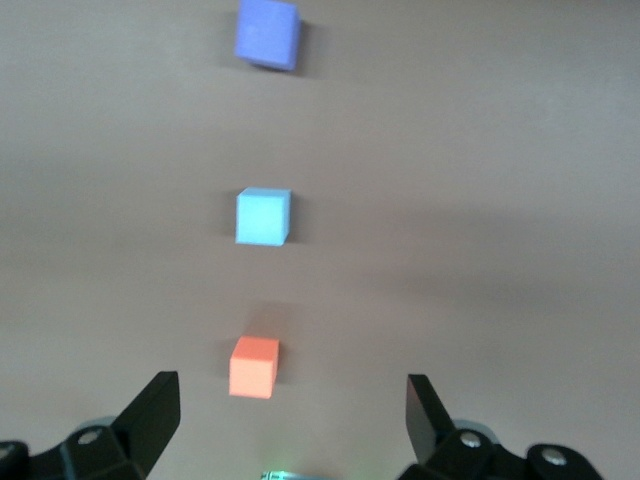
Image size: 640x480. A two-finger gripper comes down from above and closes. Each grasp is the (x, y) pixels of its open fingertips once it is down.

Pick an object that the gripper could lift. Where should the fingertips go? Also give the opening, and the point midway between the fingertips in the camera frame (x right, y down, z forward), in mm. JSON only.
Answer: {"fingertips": [[235, 213], [294, 217]], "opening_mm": 78, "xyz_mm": [-76, -35, 510]}

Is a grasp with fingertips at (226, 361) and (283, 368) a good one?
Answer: Yes

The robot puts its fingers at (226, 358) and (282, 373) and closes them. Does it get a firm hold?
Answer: Yes

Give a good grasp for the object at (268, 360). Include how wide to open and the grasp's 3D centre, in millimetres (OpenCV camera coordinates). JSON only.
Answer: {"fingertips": [[228, 362], [281, 369]], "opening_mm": 82, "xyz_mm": [-102, 189, 585]}

